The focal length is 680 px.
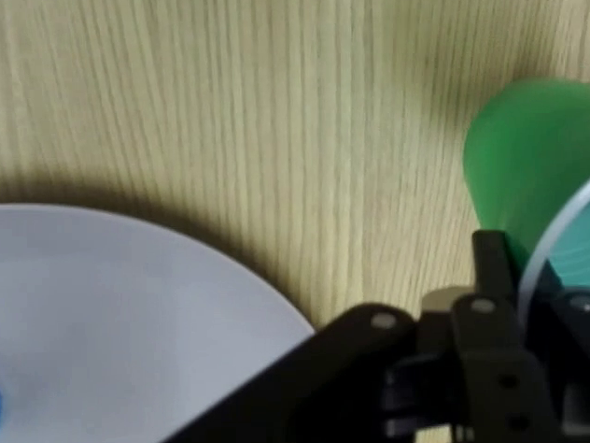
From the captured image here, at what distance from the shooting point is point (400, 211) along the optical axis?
0.989 ft

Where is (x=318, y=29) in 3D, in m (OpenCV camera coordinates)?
(0.009, -0.074, 0.262)

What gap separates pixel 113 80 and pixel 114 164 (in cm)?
3.5

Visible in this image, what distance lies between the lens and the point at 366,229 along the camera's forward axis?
1.002 ft

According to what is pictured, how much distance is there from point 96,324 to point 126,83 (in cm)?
11.4

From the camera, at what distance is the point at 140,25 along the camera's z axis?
0.261 m

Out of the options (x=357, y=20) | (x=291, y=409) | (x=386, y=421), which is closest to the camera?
(x=291, y=409)

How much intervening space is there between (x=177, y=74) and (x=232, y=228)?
0.234ft

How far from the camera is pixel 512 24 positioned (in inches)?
10.31

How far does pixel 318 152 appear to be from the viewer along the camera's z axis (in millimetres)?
287

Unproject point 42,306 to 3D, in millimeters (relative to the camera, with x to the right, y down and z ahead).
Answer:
(-109, 37, 316)

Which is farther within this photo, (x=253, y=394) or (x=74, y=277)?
(x=74, y=277)

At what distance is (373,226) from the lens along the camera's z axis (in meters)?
0.305

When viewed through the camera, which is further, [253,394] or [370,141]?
[370,141]

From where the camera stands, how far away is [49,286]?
31.0 centimetres

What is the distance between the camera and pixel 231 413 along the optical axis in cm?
9.9

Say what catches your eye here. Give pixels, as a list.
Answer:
- green cup (566, 131)

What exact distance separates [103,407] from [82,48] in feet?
0.566
